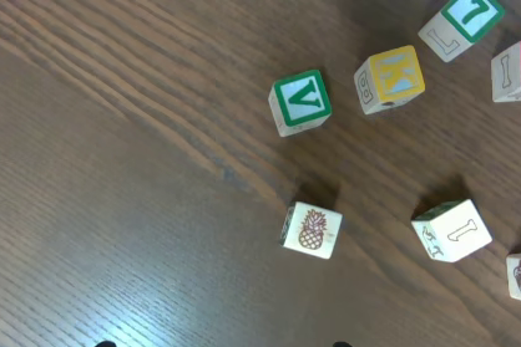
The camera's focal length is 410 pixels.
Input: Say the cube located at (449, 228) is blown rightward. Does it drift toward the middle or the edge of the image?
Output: The edge.
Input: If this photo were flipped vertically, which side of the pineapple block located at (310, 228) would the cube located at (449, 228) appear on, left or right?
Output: Right.
